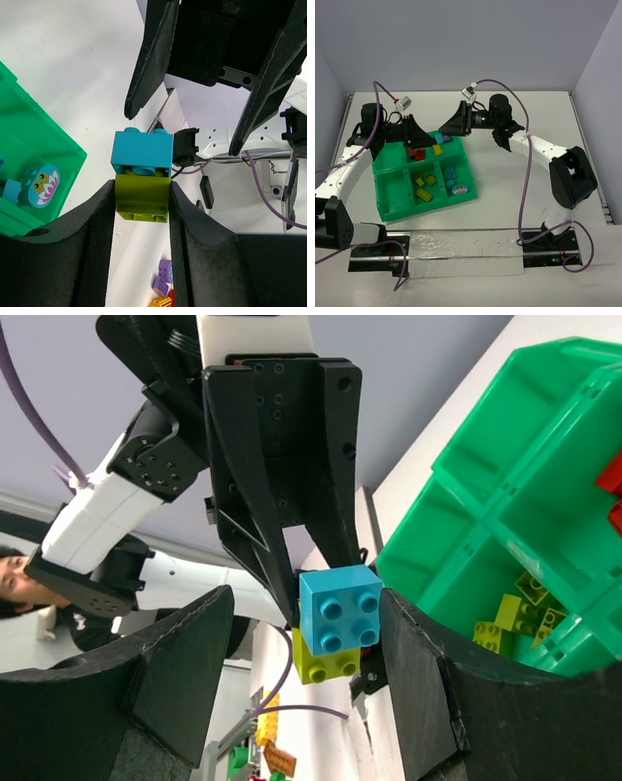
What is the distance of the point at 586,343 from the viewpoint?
1.143 feet

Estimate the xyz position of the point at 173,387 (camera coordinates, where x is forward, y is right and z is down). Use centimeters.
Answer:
(25.2, -9.7, -10.6)

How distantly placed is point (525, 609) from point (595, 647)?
99 mm

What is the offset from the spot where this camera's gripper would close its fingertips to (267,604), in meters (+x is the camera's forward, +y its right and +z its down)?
(0.355, -0.062, 0.059)

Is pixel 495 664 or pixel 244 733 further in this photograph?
pixel 244 733

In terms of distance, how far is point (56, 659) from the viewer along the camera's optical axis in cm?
229.3

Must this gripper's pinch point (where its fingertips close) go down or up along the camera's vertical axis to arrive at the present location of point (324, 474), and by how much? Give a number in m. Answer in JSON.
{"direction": "up", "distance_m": 0.057}

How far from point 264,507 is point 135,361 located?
148 millimetres

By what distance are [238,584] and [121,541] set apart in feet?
0.501

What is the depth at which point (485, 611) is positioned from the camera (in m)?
0.384

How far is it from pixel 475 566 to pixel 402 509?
28.8 centimetres

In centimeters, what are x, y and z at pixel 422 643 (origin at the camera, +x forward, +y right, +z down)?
(8.7, 2.4, 2.2)

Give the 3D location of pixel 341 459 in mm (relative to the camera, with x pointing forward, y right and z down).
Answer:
(196, 12, -44)

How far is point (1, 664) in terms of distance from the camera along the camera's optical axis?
7.050ft

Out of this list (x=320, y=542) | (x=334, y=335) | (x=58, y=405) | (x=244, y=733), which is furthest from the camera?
(x=244, y=733)

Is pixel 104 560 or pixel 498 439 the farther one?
pixel 104 560

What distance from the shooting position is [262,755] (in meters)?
0.781

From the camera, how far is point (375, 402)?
2.104 ft

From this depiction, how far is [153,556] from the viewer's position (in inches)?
19.13

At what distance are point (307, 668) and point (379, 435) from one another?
0.572m

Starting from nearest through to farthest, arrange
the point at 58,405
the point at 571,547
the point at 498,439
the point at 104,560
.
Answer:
the point at 571,547
the point at 498,439
the point at 104,560
the point at 58,405

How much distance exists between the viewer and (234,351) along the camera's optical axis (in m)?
0.184

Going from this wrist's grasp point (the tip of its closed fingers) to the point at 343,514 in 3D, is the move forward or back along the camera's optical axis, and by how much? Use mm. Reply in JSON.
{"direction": "forward", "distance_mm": 46}

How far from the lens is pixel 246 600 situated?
1.628 ft

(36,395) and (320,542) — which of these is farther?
(36,395)

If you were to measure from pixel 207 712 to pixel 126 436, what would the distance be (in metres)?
0.271

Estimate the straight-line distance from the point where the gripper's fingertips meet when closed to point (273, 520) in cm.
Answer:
4.8
